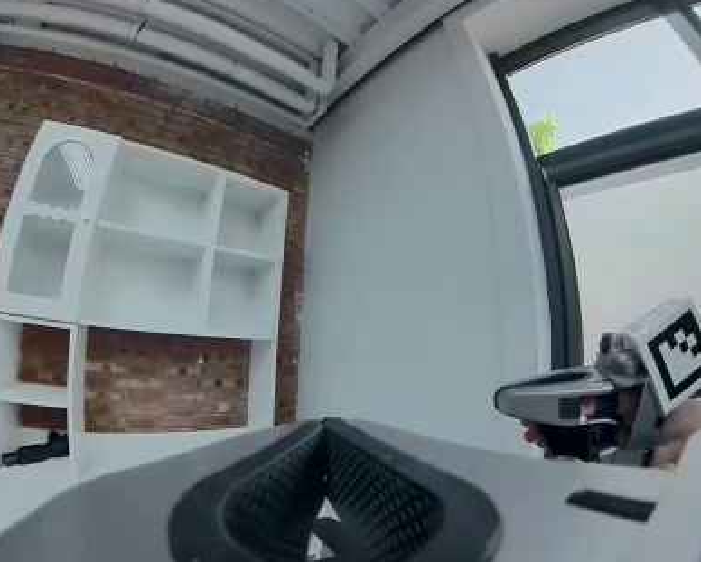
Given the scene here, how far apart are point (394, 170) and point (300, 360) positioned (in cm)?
106.2

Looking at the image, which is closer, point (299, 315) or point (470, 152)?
point (470, 152)

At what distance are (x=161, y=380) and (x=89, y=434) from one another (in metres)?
0.37

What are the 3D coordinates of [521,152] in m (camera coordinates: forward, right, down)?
(0.932, 0.673, -0.491)

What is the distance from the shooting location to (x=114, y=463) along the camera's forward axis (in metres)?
0.61

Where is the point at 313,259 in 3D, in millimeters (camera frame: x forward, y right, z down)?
(1474, -201, -119)

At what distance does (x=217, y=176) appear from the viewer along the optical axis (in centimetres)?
94.3

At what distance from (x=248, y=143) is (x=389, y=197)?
889 millimetres

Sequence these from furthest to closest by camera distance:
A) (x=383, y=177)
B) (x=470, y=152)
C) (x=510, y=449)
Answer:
(x=383, y=177), (x=470, y=152), (x=510, y=449)

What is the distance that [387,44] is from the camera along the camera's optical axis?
111.6 centimetres

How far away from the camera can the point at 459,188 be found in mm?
889

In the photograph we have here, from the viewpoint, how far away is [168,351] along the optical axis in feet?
3.28

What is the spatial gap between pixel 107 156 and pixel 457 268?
47.89 inches

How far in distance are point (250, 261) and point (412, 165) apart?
2.532ft

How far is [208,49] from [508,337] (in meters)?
1.68

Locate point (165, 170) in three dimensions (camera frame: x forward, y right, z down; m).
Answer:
(0.868, -0.708, -0.433)

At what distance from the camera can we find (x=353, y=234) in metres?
1.27

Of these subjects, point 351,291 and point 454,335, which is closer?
point 454,335

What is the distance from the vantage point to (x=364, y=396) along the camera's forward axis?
1.07 meters

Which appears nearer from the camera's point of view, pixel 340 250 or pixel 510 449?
pixel 510 449

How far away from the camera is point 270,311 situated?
3.466ft

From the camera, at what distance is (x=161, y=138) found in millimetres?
1045

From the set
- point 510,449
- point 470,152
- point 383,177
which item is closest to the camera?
point 510,449
